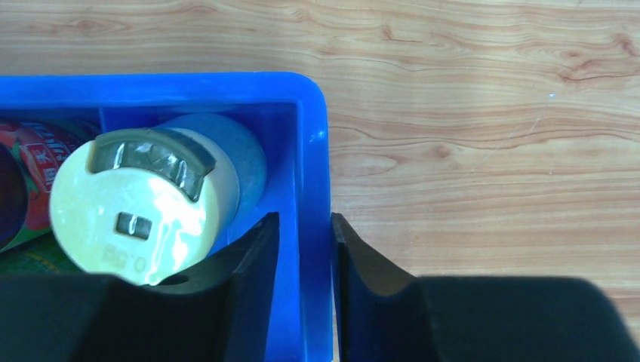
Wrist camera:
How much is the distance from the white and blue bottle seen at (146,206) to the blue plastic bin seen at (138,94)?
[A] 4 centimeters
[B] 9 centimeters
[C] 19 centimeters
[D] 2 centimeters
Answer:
A
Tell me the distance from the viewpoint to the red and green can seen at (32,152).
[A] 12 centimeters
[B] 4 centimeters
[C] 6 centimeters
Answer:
A
